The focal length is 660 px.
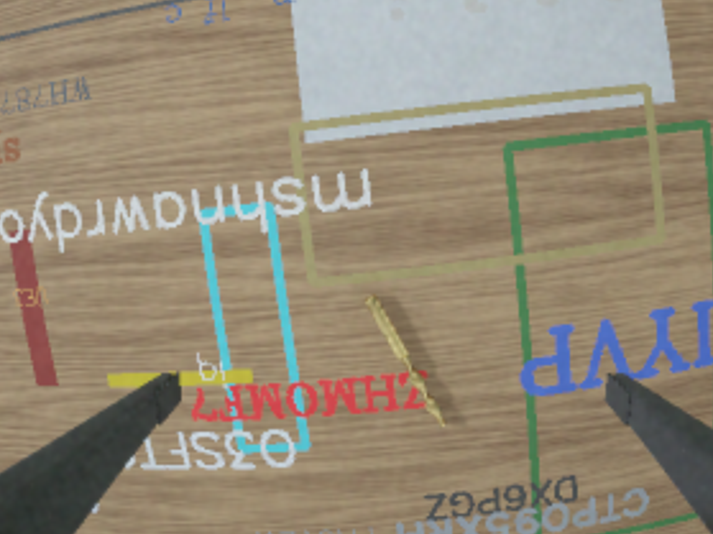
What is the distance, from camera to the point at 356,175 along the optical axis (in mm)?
221

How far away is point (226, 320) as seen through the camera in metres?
0.234

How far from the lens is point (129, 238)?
0.232m

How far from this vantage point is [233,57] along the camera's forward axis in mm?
217

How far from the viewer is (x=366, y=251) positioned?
225 millimetres

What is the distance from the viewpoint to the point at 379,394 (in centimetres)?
23.4

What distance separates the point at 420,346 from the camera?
0.230 meters

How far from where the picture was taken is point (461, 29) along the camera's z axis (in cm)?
20.9

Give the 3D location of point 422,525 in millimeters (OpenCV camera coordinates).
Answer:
(24, 101, 243)

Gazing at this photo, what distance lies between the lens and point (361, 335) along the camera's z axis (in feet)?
0.758
